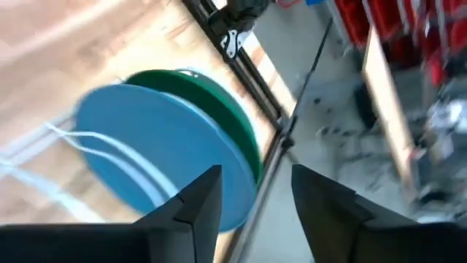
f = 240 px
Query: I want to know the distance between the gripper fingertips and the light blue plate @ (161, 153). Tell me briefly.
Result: It's 0.197m.
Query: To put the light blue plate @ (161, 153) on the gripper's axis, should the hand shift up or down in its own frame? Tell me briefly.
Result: Move down.
